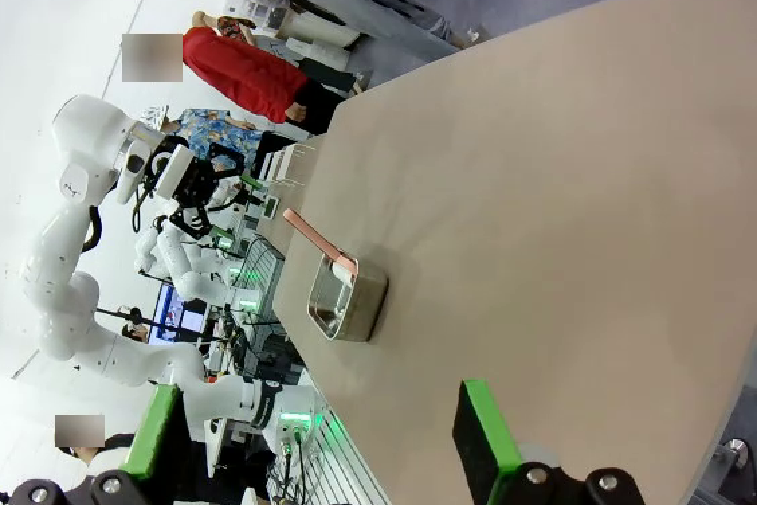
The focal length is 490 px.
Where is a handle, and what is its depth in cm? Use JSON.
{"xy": [290, 215], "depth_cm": 73.4}
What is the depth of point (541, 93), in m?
0.476
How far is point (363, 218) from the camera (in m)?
0.873
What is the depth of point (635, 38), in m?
0.351
